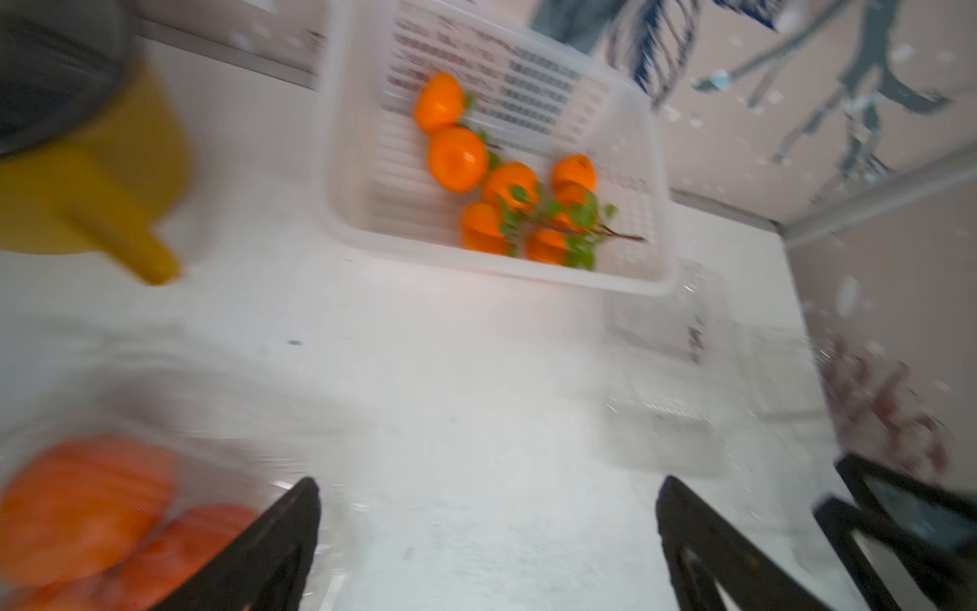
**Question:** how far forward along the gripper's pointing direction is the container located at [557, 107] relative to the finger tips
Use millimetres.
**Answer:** The gripper's remaining advance to be level with the container located at [557, 107] is 427 millimetres.

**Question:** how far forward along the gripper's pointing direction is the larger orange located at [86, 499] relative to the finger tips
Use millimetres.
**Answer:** The gripper's remaining advance to be level with the larger orange located at [86, 499] is 55 millimetres.

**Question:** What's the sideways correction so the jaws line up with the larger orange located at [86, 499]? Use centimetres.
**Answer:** Centering the tool tip on the larger orange located at [86, 499] calls for a sideways translation of 21.2 centimetres to the left.

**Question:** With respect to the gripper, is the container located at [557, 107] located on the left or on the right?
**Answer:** To bring the tool in line with the container located at [557, 107], nudge it right.

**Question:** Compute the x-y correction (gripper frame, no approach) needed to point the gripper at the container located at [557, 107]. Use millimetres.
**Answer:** To center the container located at [557, 107] on the tool axis, the gripper moves 91 millimetres to the right and 94 millimetres up.

